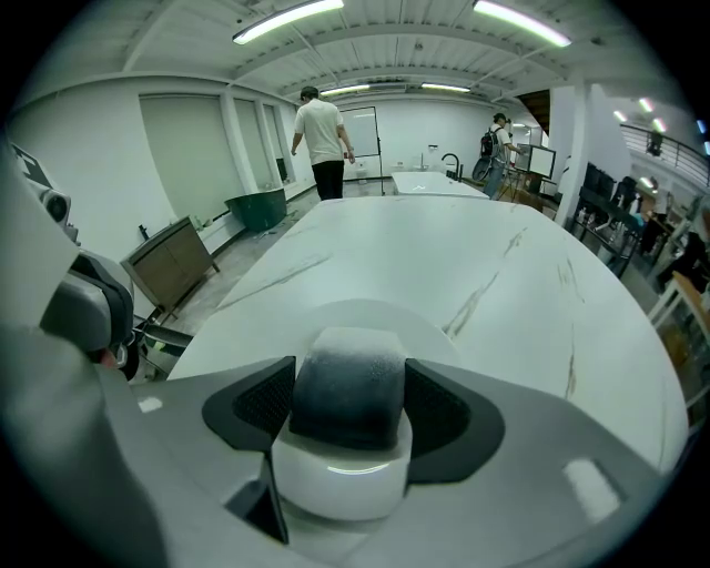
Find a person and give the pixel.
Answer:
<323, 139>
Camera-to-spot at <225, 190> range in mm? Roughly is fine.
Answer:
2362 millimeters
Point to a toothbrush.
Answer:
toothbrush not visible
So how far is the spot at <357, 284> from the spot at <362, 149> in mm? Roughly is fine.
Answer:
3500 millimeters
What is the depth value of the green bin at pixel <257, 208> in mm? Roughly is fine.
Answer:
2360 millimeters
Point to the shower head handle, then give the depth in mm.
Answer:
shower head handle not visible
